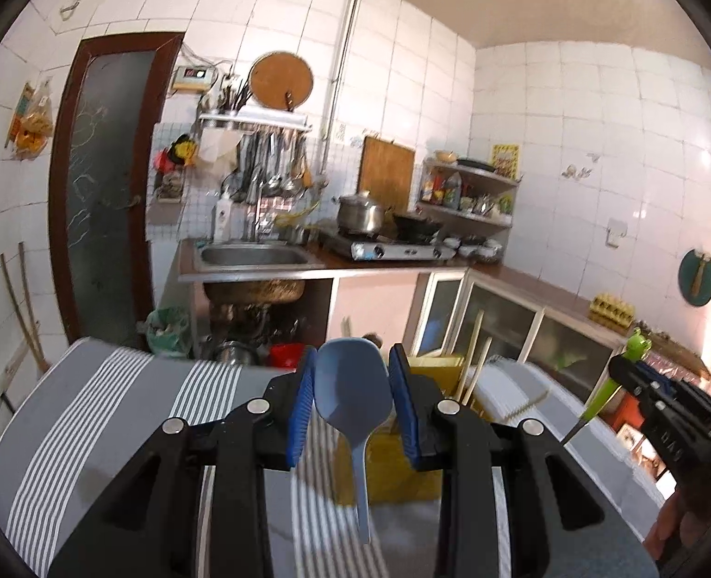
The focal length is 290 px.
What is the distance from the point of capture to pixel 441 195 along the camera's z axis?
194.6cm

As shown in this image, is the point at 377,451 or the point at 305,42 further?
the point at 305,42

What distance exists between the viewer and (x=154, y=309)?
4.193 ft

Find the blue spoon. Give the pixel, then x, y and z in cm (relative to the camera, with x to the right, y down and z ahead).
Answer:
(352, 392), at (-0.1, 4.1, 10.9)

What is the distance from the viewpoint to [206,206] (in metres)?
1.265

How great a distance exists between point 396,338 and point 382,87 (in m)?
1.592

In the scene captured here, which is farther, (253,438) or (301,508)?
(301,508)

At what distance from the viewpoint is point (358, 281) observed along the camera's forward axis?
4.228 feet

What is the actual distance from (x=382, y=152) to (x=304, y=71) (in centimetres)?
71.7

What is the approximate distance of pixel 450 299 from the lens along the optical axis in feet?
5.458

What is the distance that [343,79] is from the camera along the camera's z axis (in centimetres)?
137.1

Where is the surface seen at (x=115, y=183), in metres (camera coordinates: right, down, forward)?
(-1.170, -0.510, 0.952)

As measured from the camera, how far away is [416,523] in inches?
9.24

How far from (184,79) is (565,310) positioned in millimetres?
2189

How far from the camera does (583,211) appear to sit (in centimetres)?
139.9

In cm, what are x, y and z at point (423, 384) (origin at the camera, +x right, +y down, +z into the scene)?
(2.3, 3.2, 9.0)

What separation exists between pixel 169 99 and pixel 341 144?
3.359 feet

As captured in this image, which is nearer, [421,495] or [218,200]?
[421,495]
